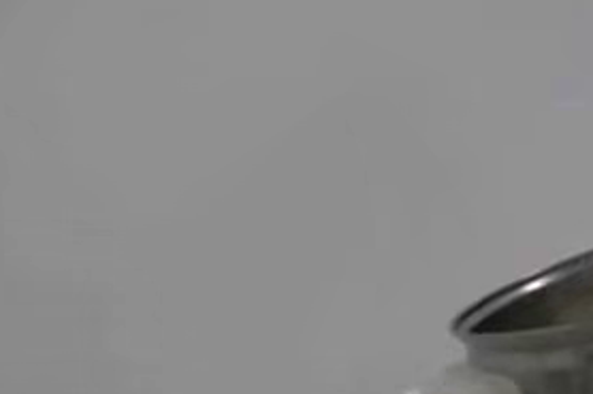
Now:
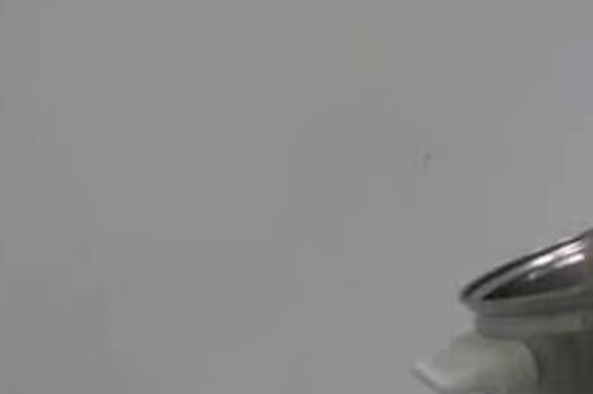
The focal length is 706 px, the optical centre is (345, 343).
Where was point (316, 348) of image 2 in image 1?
[316, 365]
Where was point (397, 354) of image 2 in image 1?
[397, 371]
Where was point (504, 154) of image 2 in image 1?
[504, 171]
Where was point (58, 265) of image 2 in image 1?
[58, 283]
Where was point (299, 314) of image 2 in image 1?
[299, 331]
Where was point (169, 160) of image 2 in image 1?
[169, 178]
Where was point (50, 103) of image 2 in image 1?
[50, 122]
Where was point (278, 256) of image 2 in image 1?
[277, 274]
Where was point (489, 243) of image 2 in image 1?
[490, 260]
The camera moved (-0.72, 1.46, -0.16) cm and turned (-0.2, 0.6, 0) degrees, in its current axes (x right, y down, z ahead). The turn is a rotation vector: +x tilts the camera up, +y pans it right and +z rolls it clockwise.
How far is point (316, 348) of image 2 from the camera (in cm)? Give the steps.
Match in image 1: (316, 365)
Lens distortion: small
Without the rotation = (316, 365) rotated by (0.2, -0.6, 0) degrees = (309, 363)
Shift in y = 363 - 348 = 15 px
Pixels from centre = 363 - 343 = 20 px
Depth = (focal length * move down - pixels from centre * move ahead) / shift = (706 * 1.46 - 20 * (-0.16)) / 15 = (1030.76 - (-3.2)) / 15 = 1033.96 / 15 = 68.9 cm
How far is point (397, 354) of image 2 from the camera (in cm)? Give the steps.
Match in image 1: (397, 371)
Lens distortion: small
Without the rotation = (397, 371) rotated by (0.2, -0.6, 0) degrees = (390, 369)
Shift in y = 369 - 354 = 15 px
Pixels from centre = 369 - 343 = 26 px
Depth = (focal length * move down - pixels from centre * move ahead) / shift = (706 * 1.46 - 26 * (-0.16)) / 15 = (1030.76 - (-4.16)) / 15 = 1034.92 / 15 = 69.0 cm
